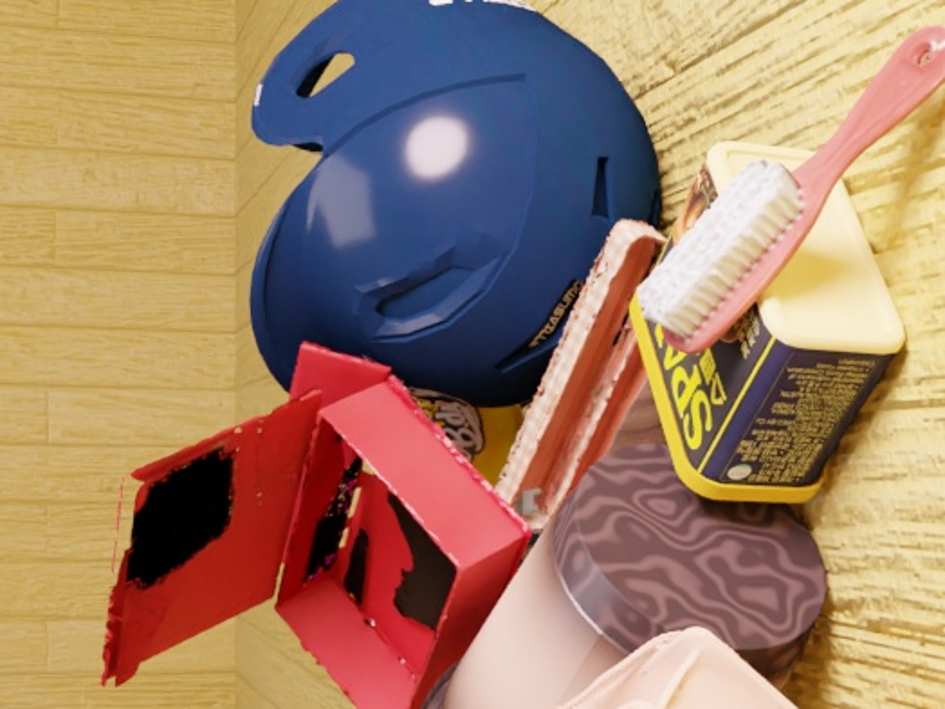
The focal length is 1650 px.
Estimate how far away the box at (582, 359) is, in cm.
91.3
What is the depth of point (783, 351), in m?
0.735
